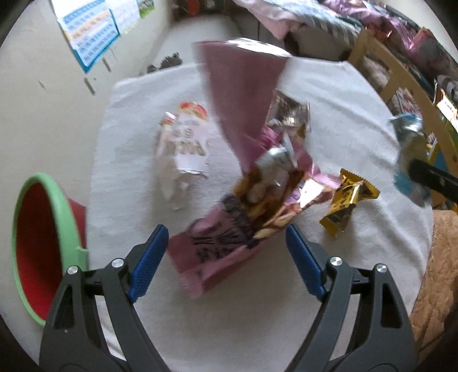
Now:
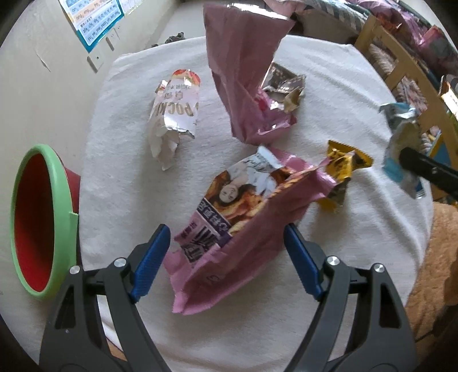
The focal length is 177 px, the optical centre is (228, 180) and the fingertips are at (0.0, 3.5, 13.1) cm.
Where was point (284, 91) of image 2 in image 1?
[290, 124]
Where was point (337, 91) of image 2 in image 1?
[338, 116]
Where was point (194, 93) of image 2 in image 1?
[202, 129]
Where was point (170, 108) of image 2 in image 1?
[181, 147]
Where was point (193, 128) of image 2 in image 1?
[206, 168]
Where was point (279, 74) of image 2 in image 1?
[284, 104]
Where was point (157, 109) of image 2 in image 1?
[167, 147]
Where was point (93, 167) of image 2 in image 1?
[100, 203]
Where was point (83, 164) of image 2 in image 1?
[89, 199]
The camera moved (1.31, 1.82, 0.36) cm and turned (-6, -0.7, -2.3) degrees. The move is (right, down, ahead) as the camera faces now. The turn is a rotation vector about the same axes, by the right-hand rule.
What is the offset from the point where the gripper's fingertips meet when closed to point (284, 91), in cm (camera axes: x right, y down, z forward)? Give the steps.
In image 1: (290, 124)
Lens distortion: too large to triangulate
Estimated depth: about 15.9 cm
Right of the camera: about 5.8 cm
Down from the camera: about -9.2 cm
From the fingertips = (right, down, depth) - fingertips = (5.8, -9.2, 15.9) - (0.0, 3.5, 13.1) = (5.8, -12.7, 2.8) cm
If I closed now, would that point be between the fingertips? no
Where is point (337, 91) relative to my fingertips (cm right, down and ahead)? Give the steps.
In image 1: (338, 116)
Lens distortion: too large to triangulate
Estimated depth: about 19.3 cm
Right of the camera: about 15.5 cm
Down from the camera: about -12.6 cm
From the fingertips = (right, down, depth) - fingertips = (15.5, -12.6, 19.3) - (0.0, 3.5, 13.1) = (15.5, -16.1, 6.2) cm
If I closed now, would that point be between the fingertips? no
